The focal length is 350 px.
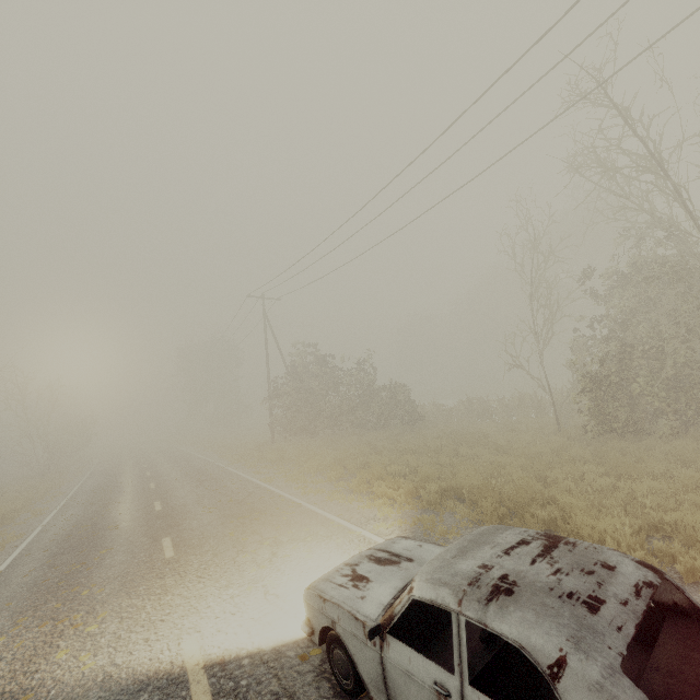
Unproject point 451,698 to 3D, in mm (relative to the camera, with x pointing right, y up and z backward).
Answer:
(695, -2393, -2404)

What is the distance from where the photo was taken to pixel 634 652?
277cm

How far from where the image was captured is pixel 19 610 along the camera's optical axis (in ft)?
21.0

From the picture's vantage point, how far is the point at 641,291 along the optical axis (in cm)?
1325

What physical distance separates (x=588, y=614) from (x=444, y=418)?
932 inches

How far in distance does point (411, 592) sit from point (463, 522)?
538 centimetres

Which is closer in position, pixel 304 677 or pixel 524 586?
pixel 524 586

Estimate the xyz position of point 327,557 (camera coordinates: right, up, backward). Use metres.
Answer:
(-0.42, -3.91, -6.60)

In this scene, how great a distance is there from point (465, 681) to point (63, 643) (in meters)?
6.02

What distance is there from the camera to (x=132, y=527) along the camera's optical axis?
1030 cm

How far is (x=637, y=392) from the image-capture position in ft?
36.4

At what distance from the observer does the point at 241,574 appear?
6336mm

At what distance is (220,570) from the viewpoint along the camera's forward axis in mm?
6633

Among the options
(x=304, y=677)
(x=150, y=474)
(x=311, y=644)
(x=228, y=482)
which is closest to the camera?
(x=304, y=677)

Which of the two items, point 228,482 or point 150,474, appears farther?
point 150,474

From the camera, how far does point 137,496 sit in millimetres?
14789

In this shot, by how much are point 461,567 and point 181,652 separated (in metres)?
4.08

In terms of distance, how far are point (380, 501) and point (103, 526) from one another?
8.78 m

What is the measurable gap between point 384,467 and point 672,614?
10.3 m

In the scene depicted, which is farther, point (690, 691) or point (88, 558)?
point (88, 558)

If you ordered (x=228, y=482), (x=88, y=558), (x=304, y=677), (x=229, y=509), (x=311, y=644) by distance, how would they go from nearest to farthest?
(x=304, y=677), (x=311, y=644), (x=88, y=558), (x=229, y=509), (x=228, y=482)
